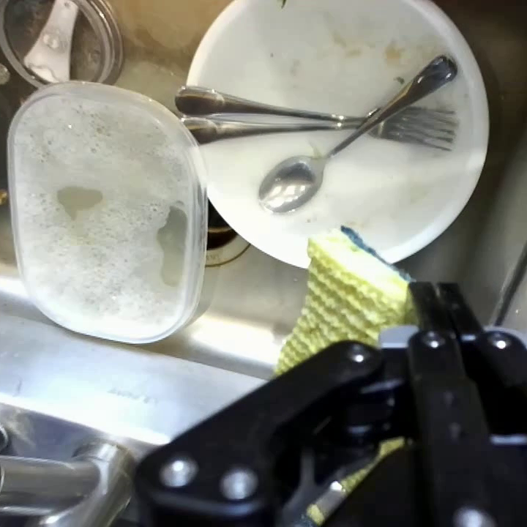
Prompt: How broad is the translucent plastic tub @ (107, 195)? Give it in cm. Digits only.
Response: 15.6

Prompt: What is the direct line distance between the translucent plastic tub @ (107, 195) and the white plate @ (322, 55)? Give it in cm. Digits only.
Response: 19.0

Prompt: From this vantage point, how far off is the white plate @ (322, 55)? Give it in cm. Digits only.
Response: 37.8

